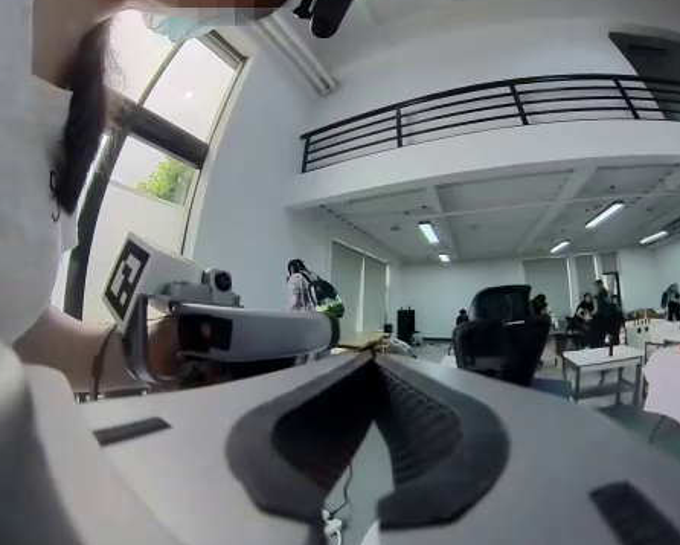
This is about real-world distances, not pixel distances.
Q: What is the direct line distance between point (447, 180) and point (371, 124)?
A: Best guess: 1.42 m.
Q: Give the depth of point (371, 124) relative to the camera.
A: It's about 2.74 m away.
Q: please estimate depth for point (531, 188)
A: Estimated at 2.30 m.
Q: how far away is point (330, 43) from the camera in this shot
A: About 3.02 m.
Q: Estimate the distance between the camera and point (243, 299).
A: Close to 2.63 m.
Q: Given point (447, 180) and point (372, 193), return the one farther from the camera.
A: My answer is point (372, 193).
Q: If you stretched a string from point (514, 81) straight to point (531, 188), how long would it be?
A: They're about 1.43 m apart.
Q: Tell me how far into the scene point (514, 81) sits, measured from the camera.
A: It's roughly 1.69 m from the lens.
